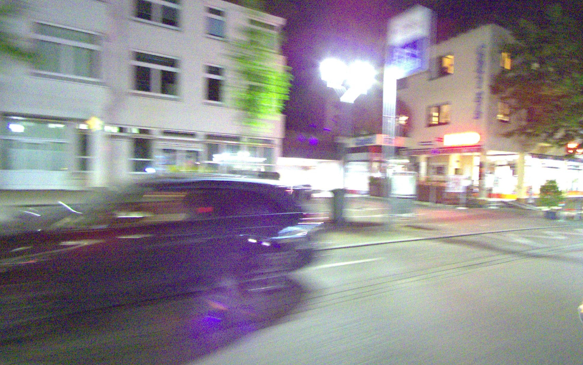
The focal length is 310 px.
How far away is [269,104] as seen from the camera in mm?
6774

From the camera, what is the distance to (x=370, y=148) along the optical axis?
2201cm

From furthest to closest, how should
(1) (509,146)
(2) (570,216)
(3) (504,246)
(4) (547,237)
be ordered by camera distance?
(1) (509,146), (2) (570,216), (4) (547,237), (3) (504,246)

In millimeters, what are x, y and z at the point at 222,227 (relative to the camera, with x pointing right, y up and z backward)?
(-819, -503, -3660)

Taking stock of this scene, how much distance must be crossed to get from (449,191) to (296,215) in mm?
15315

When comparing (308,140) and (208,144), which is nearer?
(208,144)

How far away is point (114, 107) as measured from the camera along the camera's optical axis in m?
16.3

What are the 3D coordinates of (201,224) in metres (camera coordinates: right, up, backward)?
(-1.04, -0.46, -3.59)

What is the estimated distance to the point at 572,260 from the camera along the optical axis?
6243 mm

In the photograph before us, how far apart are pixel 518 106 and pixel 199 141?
19596 mm

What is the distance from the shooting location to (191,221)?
140 inches

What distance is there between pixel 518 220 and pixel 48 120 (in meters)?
21.5

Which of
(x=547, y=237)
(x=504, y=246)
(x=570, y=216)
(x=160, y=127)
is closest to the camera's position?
(x=504, y=246)

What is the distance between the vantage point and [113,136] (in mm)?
16296

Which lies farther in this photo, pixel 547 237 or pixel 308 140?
pixel 308 140

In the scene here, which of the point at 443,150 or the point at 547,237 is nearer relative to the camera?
the point at 547,237

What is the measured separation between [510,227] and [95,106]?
58.7ft

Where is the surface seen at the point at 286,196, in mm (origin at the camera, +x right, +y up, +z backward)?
(-76, -191, -4385)

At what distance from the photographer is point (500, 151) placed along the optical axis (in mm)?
21097

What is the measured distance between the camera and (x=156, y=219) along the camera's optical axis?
3.74 m

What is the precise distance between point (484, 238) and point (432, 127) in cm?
1417

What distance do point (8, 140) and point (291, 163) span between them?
19.0 meters

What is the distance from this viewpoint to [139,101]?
16.8 metres
